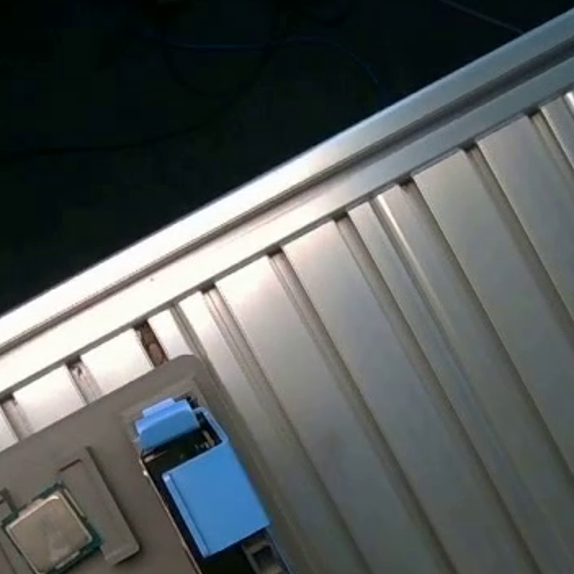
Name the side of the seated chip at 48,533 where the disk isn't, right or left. left
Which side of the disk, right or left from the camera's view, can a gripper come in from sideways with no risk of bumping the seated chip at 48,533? right
